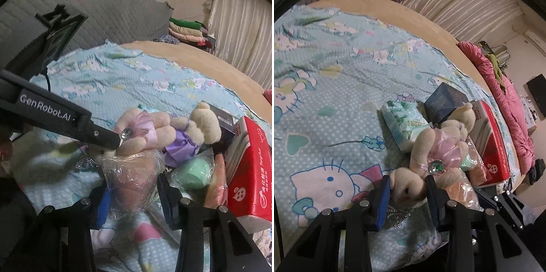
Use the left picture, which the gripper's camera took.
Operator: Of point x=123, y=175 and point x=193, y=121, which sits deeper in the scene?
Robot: Point x=193, y=121 is more distant.
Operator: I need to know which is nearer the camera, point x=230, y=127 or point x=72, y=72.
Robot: Point x=230, y=127 is closer.
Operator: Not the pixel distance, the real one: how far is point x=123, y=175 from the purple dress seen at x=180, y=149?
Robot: I get 3.4 inches.
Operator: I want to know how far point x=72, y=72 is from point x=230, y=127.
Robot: Approximately 17.4 inches.
